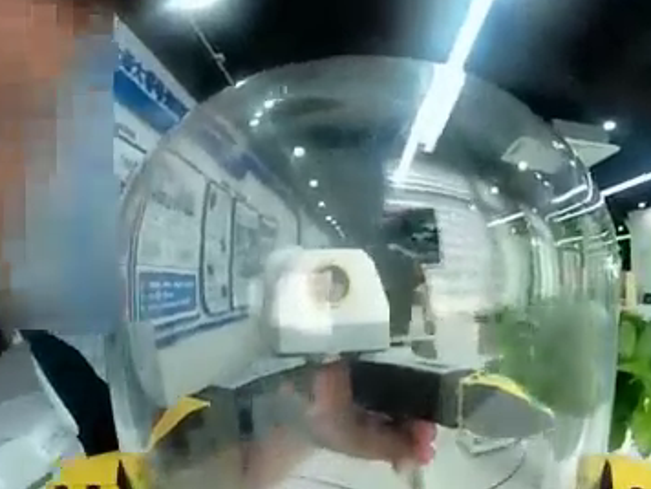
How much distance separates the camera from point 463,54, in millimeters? 2349 millimeters
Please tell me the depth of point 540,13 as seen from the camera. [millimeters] 1917 millimeters
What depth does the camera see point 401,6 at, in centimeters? 212.8 centimeters
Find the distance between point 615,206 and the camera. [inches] 176.6 inches
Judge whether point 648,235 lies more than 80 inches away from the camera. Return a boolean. true
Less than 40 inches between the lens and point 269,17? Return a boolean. false
